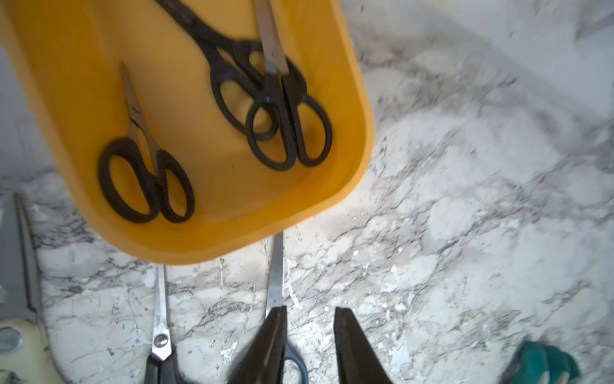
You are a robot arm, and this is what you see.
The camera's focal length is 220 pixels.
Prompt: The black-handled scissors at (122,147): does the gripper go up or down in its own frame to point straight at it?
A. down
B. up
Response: B. up

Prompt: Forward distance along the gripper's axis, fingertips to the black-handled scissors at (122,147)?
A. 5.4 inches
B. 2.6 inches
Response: B. 2.6 inches

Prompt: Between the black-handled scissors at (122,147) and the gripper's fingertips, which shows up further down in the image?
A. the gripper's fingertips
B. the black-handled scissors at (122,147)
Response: A. the gripper's fingertips

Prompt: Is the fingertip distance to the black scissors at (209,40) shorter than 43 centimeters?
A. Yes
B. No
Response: A. Yes

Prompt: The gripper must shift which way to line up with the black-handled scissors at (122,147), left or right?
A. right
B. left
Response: B. left

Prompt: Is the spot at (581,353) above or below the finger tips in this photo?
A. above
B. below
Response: B. below

